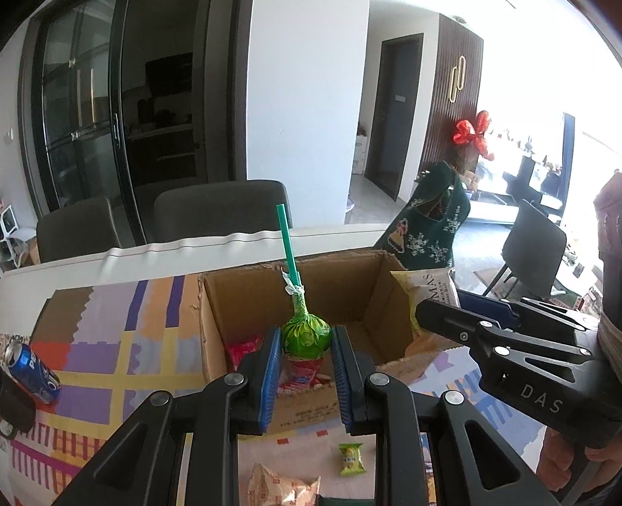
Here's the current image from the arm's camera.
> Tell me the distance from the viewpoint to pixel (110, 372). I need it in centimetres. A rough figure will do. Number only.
26
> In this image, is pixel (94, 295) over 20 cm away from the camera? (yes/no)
yes
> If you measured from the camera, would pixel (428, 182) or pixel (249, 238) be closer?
pixel (428, 182)
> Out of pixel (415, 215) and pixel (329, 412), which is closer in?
pixel (329, 412)
